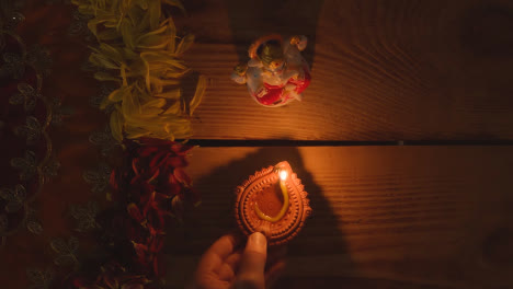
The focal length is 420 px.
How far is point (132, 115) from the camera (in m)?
0.383
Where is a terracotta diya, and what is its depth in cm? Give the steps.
Location: (272, 204)
Endpoints: (269, 244), (278, 163)
Size in the image = √((278 − 269)² + (244 − 163)²) = 81 px
True size ≈ 7.8 cm
Distance = focal length × true size / size in the image = 420 × 7.8 / 81 = 40.4 cm
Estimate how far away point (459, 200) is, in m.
0.452
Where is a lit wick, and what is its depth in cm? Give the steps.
Location: (285, 200)
Endpoints: (268, 220), (287, 172)
Size in the image = √((287 − 268)² + (220 − 172)²) = 52 px
True size ≈ 4.9 cm
Distance = focal length × true size / size in the image = 420 × 4.9 / 52 = 39.6 cm
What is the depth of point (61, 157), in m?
0.391
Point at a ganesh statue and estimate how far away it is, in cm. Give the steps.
Location: (275, 70)
Endpoints: (250, 94), (306, 37)
Size in the image = √((306 − 250)² + (94 − 37)²) = 80 px
True size ≈ 7.2 cm
Distance = focal length × true size / size in the image = 420 × 7.2 / 80 = 37.8 cm
